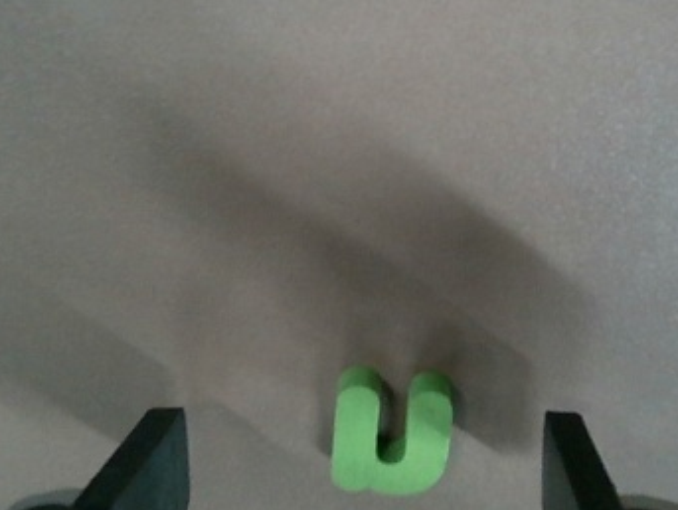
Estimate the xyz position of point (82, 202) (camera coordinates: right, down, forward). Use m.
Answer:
(-0.049, -0.010, 0.151)

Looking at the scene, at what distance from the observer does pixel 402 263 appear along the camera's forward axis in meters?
0.151

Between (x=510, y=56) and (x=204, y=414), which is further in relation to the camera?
(x=204, y=414)

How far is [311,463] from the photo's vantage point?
0.168m

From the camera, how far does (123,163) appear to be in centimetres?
14.8

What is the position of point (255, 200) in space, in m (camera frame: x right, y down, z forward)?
(-0.016, -0.011, 0.149)

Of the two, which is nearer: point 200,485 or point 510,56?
point 510,56

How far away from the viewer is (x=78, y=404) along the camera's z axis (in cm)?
16.7

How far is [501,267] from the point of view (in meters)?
0.150

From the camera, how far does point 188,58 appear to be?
14.0 cm

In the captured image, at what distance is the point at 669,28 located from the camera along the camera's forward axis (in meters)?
0.132

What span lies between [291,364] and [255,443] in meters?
0.020

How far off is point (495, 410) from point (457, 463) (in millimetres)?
15

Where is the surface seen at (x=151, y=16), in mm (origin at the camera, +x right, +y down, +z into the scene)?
(-34, -43, 138)

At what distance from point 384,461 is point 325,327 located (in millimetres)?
30

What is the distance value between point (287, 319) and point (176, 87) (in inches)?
1.97

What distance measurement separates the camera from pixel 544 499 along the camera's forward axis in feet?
0.504

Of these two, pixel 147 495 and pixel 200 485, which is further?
pixel 200 485

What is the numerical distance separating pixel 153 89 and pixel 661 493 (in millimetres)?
134

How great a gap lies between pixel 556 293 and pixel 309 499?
6.9 centimetres

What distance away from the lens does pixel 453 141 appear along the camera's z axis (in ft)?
0.465
